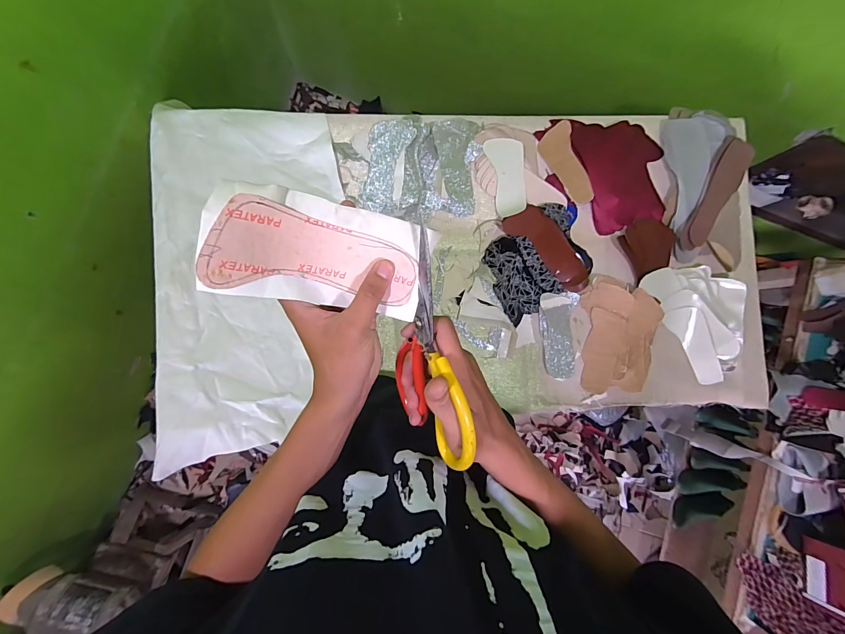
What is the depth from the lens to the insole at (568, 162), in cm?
73.1
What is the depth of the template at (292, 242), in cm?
28.7
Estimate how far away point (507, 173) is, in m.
0.702
